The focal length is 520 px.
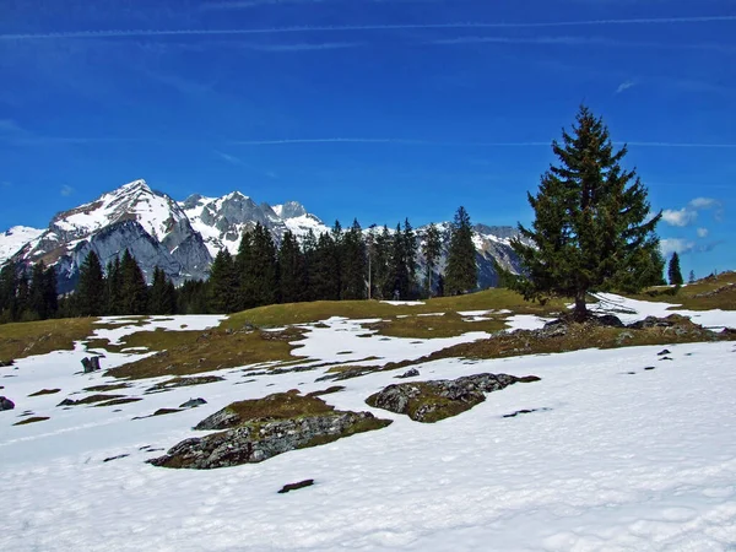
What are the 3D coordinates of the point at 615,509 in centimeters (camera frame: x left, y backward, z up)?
(-410, -855, -387)

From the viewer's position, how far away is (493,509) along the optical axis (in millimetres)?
9516

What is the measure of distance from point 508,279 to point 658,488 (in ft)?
98.3

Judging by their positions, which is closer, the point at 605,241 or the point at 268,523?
the point at 268,523

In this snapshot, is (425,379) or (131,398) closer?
(425,379)

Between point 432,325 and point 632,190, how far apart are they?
106ft

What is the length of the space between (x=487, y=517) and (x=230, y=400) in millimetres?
21604

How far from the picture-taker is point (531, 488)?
10273 mm

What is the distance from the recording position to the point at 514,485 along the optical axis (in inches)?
420

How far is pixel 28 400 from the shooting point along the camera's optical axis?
131 ft

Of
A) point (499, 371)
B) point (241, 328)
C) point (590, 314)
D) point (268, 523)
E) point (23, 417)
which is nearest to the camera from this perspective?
point (268, 523)

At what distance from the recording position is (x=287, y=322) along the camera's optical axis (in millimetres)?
76250

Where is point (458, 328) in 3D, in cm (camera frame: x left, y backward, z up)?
(-1087, -6216, -628)

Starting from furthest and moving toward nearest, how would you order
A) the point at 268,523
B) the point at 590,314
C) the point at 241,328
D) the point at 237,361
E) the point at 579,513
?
the point at 241,328
the point at 237,361
the point at 590,314
the point at 268,523
the point at 579,513

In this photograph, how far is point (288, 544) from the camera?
9.40 meters

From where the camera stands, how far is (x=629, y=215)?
34.7 meters

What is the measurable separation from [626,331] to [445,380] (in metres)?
17.1

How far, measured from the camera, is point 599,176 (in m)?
37.0

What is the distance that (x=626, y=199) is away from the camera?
35844 millimetres

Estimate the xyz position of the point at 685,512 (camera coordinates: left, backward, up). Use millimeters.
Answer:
(-4821, -7840, -3590)

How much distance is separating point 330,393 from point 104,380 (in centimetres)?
3156

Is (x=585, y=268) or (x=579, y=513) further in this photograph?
(x=585, y=268)

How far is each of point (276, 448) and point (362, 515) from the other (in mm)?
7011
